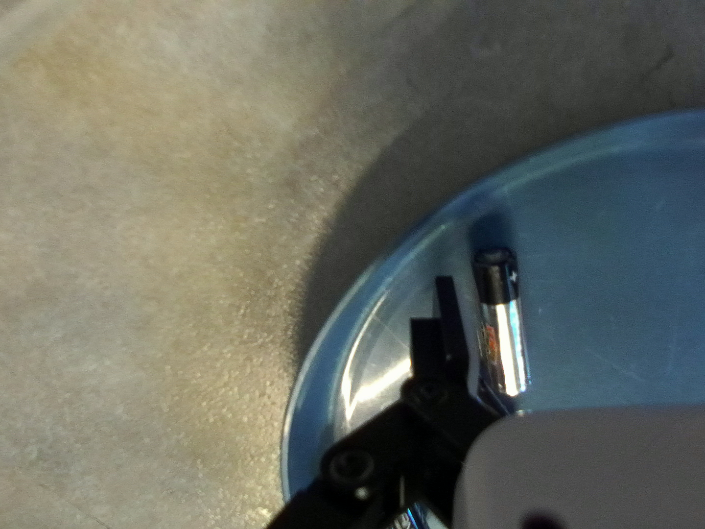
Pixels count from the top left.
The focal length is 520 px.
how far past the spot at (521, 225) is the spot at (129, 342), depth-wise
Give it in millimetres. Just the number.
26
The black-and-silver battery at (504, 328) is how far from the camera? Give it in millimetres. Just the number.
165
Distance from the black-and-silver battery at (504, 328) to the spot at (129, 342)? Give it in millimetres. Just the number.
127
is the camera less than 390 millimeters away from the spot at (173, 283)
Yep.
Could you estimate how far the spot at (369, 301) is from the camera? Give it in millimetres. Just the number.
164
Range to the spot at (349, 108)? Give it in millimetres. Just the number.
148
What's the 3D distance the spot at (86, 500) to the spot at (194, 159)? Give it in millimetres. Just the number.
152
